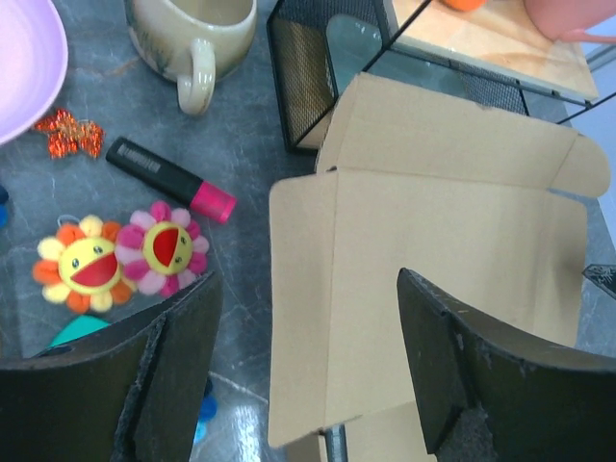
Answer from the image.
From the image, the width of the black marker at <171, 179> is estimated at twenty-five millimetres.
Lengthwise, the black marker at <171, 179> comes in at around one hundred six millimetres.
